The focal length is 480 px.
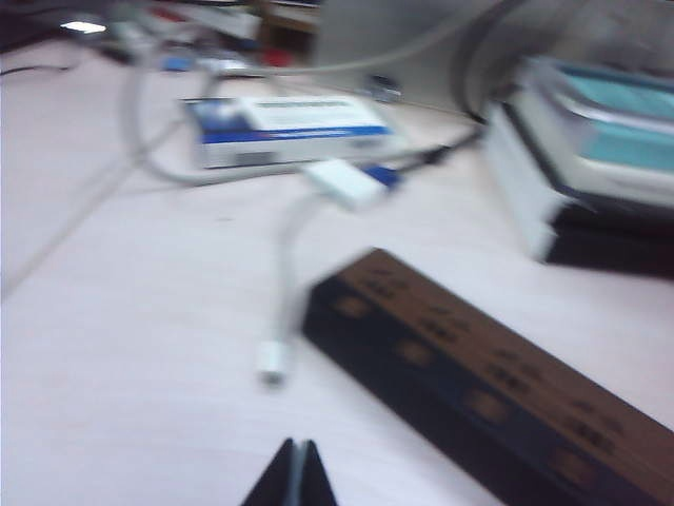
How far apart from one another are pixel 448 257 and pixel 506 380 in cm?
14.1

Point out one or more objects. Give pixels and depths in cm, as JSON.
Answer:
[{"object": "black power strip", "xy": [496, 406], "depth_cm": 22.3}]

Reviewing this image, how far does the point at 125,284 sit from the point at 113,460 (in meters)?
0.113

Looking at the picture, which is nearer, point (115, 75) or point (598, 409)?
point (598, 409)

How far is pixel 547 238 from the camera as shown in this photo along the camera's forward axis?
0.371 meters

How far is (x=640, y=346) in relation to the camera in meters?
0.320

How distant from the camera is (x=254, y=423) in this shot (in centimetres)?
23.0

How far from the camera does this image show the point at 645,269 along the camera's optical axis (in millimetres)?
382

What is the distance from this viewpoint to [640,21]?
53.5cm

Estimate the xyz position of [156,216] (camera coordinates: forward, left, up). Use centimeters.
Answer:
(34.4, 13.6, 2.7)

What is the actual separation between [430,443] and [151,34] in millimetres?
592

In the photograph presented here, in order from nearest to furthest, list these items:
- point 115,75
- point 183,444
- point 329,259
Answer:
point 183,444
point 329,259
point 115,75

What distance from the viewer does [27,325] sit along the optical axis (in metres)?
0.253

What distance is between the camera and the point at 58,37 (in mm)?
586

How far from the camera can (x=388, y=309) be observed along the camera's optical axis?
0.861 feet

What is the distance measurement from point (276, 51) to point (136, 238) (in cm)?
43.3

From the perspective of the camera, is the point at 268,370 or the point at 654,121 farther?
the point at 654,121

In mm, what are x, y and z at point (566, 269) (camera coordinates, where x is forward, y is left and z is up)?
(376, -172, -12)
